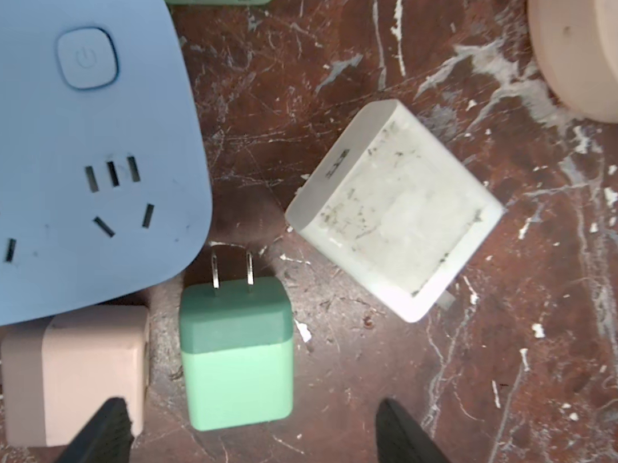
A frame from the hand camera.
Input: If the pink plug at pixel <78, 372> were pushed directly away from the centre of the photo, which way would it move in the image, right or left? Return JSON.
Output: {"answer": "left"}
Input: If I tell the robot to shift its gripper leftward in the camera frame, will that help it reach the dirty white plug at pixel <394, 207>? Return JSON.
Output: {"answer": "no"}
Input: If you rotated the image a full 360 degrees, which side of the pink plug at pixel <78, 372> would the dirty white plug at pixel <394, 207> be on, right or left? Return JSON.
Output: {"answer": "right"}
